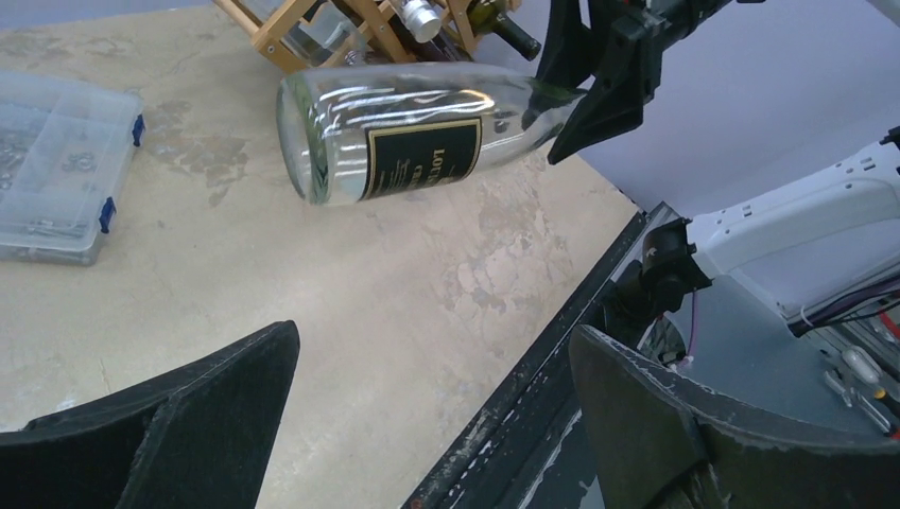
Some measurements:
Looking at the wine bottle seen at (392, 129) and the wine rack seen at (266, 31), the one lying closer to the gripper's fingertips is the wine bottle.
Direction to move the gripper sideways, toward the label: left.
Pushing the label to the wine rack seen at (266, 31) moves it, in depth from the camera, farther
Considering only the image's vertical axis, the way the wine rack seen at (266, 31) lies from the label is up.
